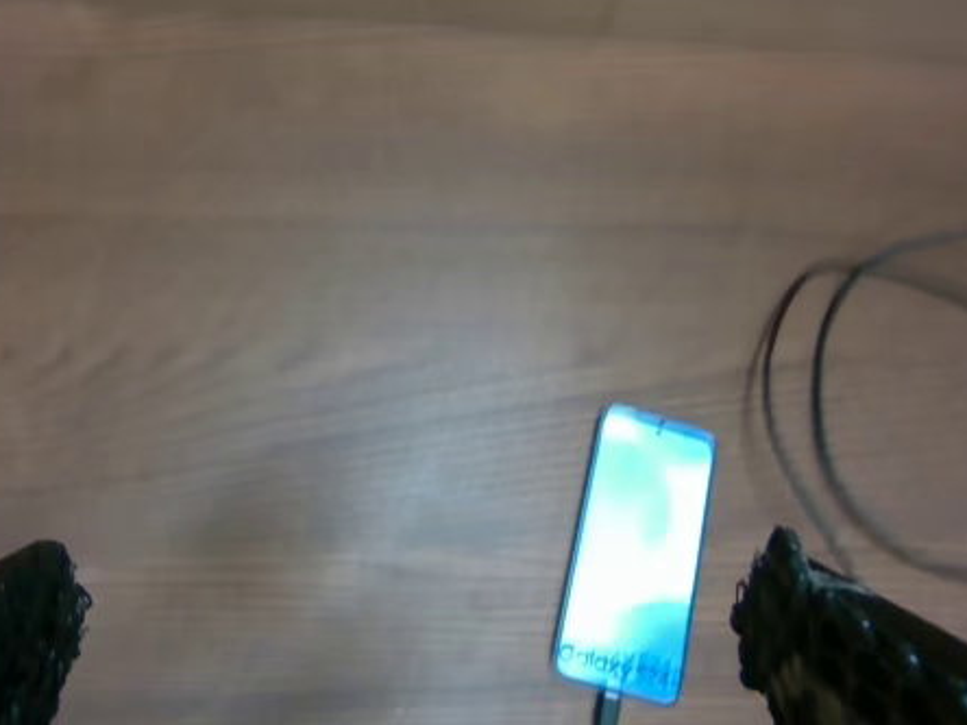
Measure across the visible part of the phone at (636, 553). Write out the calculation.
Physical span ≈ 7.6 cm
Edges: (575, 542), (697, 565)
Span in the image = √((697 - 575)² + (565 - 542)²) = 124 px
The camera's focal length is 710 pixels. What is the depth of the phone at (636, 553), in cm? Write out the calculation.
Depth = focal length × physical span / span in the image = 710 × 7.6 / 124 = 43.5 cm
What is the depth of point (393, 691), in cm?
38.8
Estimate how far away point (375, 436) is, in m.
0.43
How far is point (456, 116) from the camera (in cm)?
50.4
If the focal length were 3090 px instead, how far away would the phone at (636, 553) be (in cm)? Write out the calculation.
Depth = focal length × physical span / span in the image = 3090 × 7.6 / 124 = 189.4 cm
